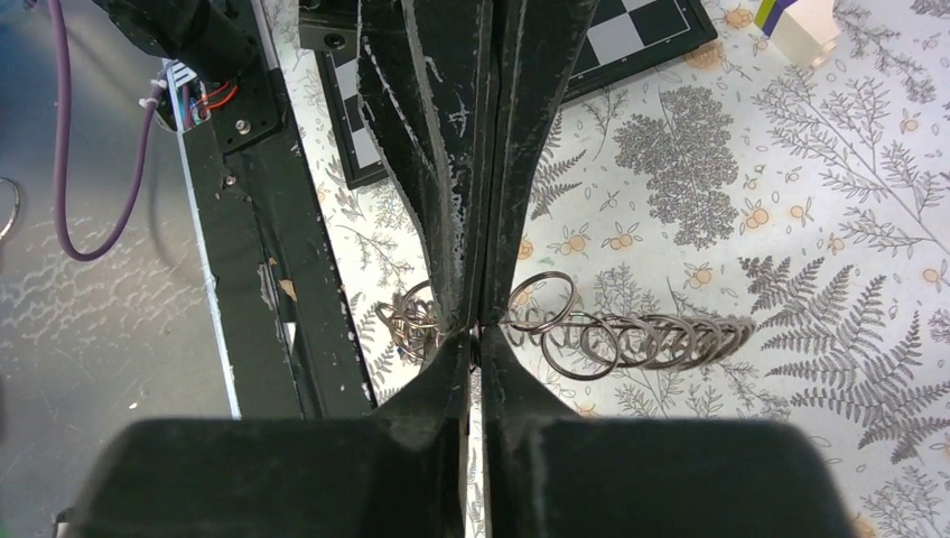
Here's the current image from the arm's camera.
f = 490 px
Tell me which way, left or right, the TCP should go for the chessboard at (644, 33). -> Right.
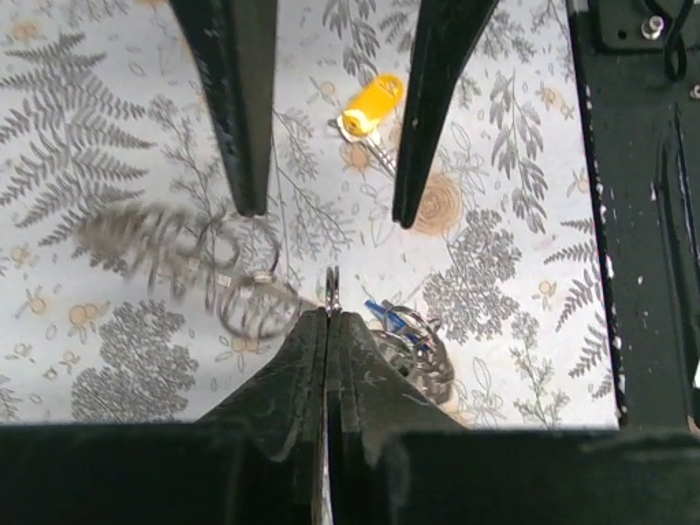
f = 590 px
Tell me which way, left or right, the TCP should go for the orange-yellow key at (372, 107). -> Right.
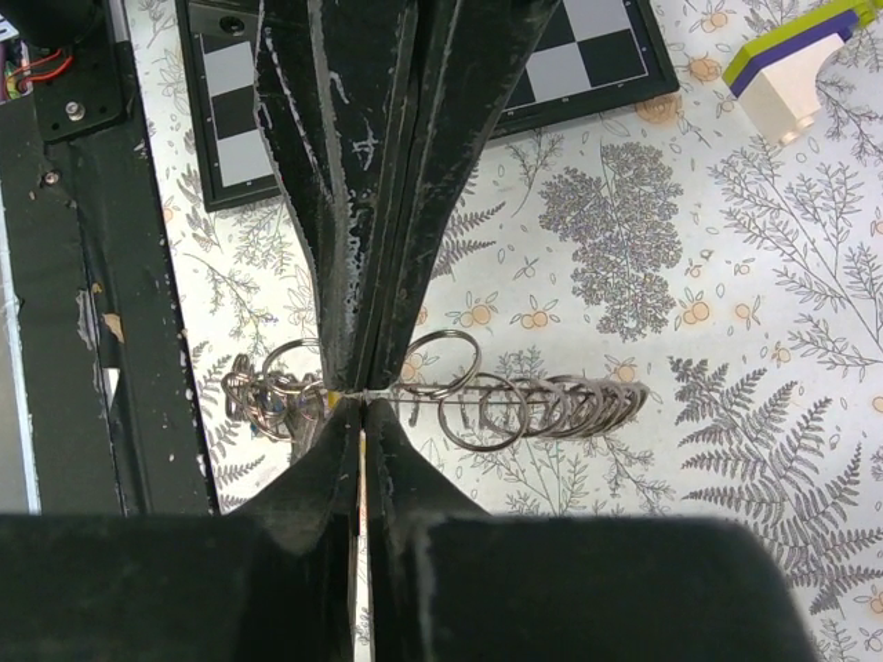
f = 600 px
Tell me which way, left or right, the TCP should go for the chessboard at (599, 68). -> Right.
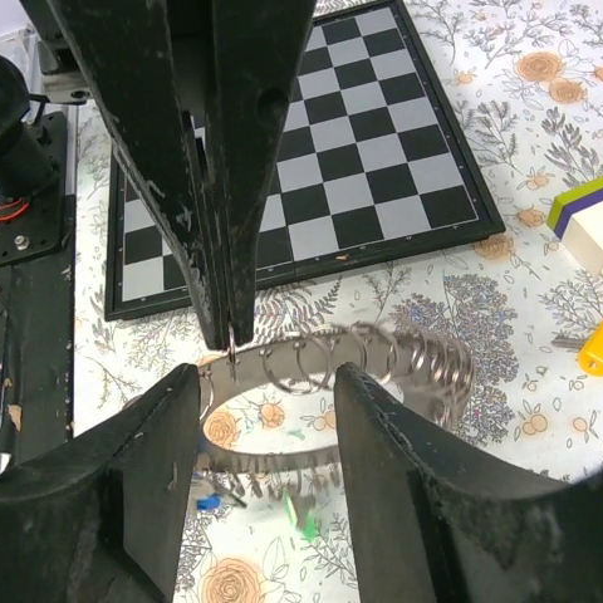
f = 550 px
Tell me which way, left or right, the TCP should go for the small white block at (594, 241). -> Right.
